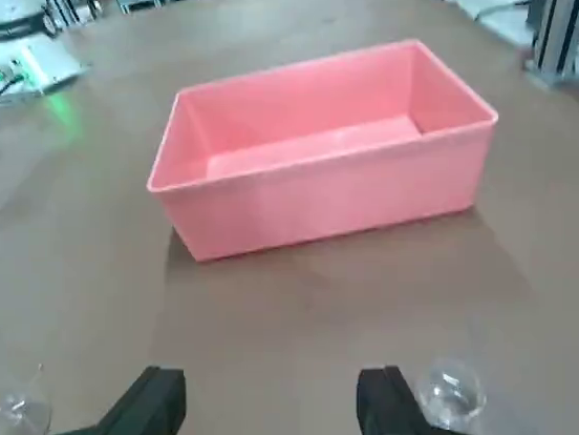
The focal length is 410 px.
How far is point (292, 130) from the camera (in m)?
0.580
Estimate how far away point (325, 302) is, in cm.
36.8
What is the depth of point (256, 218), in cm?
39.4
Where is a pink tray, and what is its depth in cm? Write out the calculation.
Location: (288, 171)
Edges: (148, 182), (495, 113)
Apparent span = √((495 − 148)² + (182 − 113)²) = 354 px
Physical span ≈ 31.8 cm
Depth = focal length × physical span / apparent span = 410 × 31.8 / 354 = 36.8 cm
